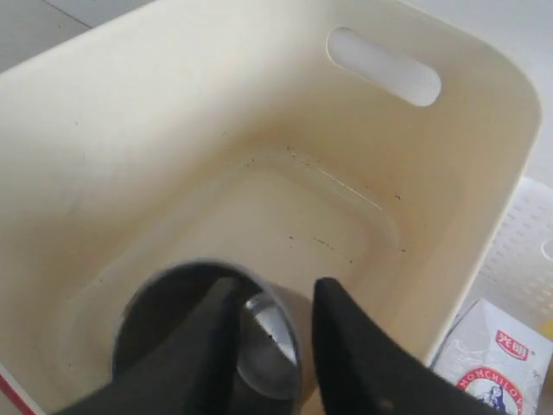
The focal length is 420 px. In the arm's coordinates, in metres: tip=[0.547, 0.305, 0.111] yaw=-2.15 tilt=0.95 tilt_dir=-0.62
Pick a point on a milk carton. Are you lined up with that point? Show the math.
Milk carton: pixel (492, 356)
Where the gripper would land if lowered vertically: (257, 392)
Gap right in the picture ≈ 0.116 m
Gap up in the picture ≈ 0.013 m
Picture right, in the arm's axes = (cos(yaw), sin(yaw)) = (cos(-2.15), sin(-2.15)) = (-0.547, -0.837)
Picture up, in the arm's axes = (-sin(yaw), cos(yaw)) = (0.837, -0.547)
Move = gap right × picture right + gap up × picture up = 0.116 × (-0.547, -0.837) + 0.013 × (0.837, -0.547) = (-0.053, -0.104) m
New position = tip + move = (0.547, 0.305) + (-0.053, -0.104) = (0.494, 0.201) m
Distance to move = √((-0.053)² + (-0.104)²) = 0.117 m
Lined up (within 0.02 m)? 0.117 ≥ 0.02, so no
